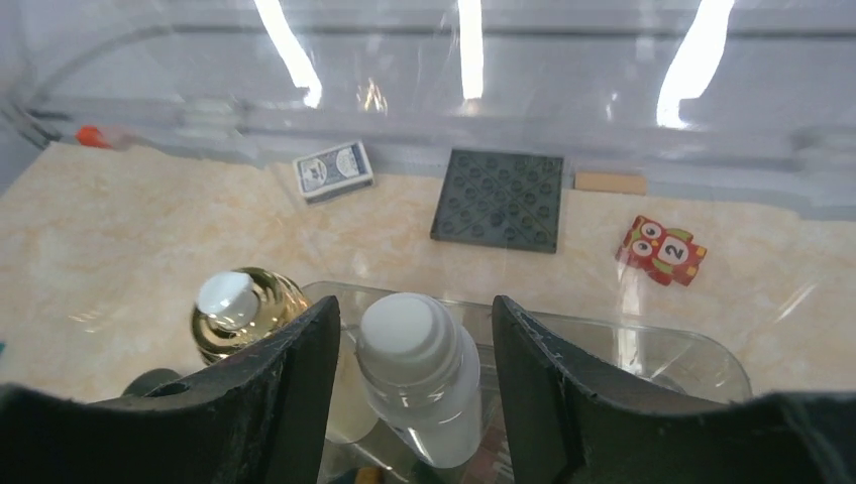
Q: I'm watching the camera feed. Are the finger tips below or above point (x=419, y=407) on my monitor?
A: above
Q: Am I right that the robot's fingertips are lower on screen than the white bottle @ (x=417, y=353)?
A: no
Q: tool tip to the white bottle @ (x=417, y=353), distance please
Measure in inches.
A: approx. 1.0 inches
